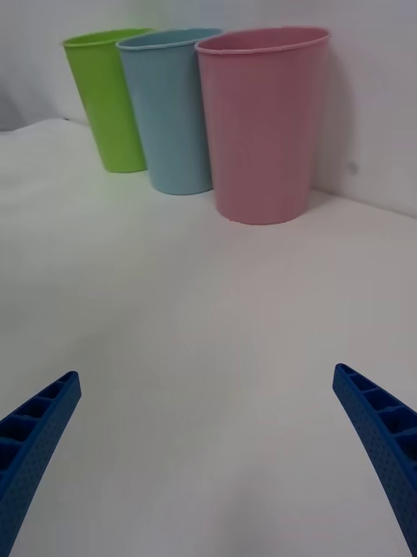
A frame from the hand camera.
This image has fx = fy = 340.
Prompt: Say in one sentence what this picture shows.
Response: A gripper's view of a white surface with three colourful bin-like containers lined up along a wall.

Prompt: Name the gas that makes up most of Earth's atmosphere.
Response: Nitrogen

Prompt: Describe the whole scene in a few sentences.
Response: Three tapered containers, one green, one light blue and one pink, stand in a row on a plain white surface next to a white wall. The open space in front of them is empty. Two dark blue gripper fingers reach in from the lower left and lower right edges.

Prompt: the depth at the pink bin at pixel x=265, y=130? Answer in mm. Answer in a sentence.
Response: That's 413 mm.

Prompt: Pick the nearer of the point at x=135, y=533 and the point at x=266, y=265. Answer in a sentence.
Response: That's the point at x=135, y=533.

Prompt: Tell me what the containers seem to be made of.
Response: They appear to be made of plastic.

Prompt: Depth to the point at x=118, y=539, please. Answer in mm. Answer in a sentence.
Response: Its depth is about 234 mm.

